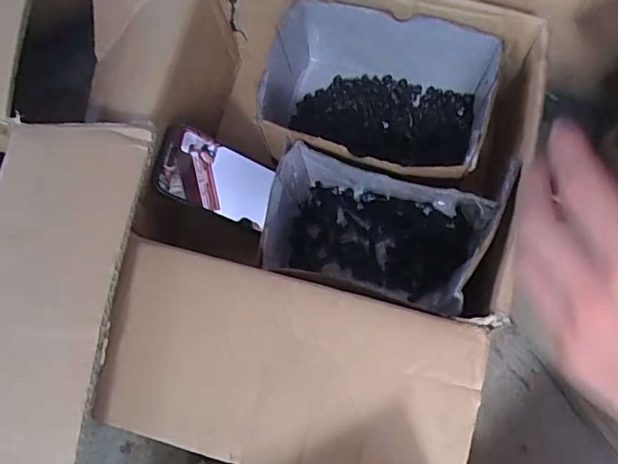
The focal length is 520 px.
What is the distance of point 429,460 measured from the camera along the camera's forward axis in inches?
14.02

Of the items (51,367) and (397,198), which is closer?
(51,367)

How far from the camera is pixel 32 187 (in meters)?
0.417

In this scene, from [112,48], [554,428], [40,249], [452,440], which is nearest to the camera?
[452,440]

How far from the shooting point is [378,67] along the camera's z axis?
567 mm

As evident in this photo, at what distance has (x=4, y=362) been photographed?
36.6 cm

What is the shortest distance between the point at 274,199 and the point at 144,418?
0.205 metres

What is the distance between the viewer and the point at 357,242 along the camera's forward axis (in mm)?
528

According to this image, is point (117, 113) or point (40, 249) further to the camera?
point (117, 113)

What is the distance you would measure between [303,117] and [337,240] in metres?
0.141

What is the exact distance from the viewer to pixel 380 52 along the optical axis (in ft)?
1.785

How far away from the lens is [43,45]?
0.600 meters

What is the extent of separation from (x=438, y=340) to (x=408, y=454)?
8.1cm

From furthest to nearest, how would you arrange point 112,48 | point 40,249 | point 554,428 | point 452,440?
point 112,48 > point 554,428 > point 40,249 > point 452,440

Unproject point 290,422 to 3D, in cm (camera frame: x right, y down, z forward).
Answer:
(-1.3, 13.4, 36.3)

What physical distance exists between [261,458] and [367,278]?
210 mm

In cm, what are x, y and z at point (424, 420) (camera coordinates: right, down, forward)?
(8.0, 13.1, 36.0)

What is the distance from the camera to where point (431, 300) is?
0.492m

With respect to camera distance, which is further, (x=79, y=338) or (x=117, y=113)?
(x=117, y=113)

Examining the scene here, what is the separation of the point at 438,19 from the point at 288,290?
11.70 inches

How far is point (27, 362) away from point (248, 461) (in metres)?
0.171

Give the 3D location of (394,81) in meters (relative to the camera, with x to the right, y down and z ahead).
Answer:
(0.096, -0.168, 0.574)

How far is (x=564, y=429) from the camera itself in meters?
0.470
